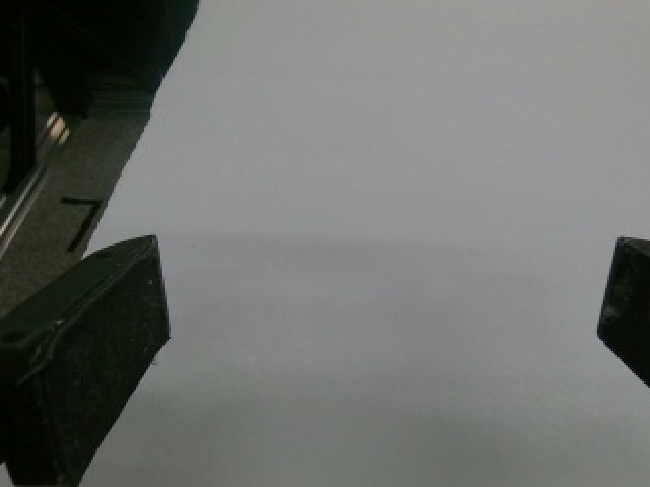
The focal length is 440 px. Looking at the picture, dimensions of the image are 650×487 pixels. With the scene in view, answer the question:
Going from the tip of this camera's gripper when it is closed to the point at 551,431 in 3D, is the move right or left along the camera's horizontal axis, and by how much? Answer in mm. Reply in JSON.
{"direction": "right", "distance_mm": 54}

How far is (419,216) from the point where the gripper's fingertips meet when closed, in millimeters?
76

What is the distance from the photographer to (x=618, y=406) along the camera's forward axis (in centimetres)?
13.2

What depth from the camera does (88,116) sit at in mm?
1406

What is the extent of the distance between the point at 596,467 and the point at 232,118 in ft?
0.665

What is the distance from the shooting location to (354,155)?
20.5cm

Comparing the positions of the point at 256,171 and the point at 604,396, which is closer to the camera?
the point at 604,396

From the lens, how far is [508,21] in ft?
0.966

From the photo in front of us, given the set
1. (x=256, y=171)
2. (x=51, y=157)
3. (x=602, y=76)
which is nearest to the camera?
(x=256, y=171)

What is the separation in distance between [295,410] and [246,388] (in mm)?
17

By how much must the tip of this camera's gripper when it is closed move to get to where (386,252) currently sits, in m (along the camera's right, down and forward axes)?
(0.011, 0.001, 0.058)

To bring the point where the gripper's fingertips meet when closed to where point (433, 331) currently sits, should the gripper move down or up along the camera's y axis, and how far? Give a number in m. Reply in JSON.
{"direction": "down", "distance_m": 0.028}

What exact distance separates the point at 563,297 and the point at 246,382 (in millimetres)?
115

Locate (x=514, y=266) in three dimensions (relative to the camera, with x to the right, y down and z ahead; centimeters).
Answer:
(7.2, 0.9, 16.6)

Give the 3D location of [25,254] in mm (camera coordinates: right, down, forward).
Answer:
(-744, 28, 1109)

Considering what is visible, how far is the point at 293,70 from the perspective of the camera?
0.251 m

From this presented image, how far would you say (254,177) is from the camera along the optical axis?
0.195m

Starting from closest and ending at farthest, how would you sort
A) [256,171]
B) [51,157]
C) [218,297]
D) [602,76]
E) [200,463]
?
[200,463]
[218,297]
[256,171]
[602,76]
[51,157]

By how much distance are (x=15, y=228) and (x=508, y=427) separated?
1.347 metres

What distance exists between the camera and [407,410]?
132 millimetres

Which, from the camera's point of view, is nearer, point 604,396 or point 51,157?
point 604,396

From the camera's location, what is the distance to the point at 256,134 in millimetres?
214

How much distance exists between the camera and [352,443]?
4.97 inches

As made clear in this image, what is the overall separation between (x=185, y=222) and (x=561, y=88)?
0.215 metres

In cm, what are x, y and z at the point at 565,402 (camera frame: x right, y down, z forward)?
(7.4, 4.9, 13.3)

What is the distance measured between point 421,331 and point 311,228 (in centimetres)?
6.0

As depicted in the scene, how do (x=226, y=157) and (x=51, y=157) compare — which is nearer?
(x=226, y=157)
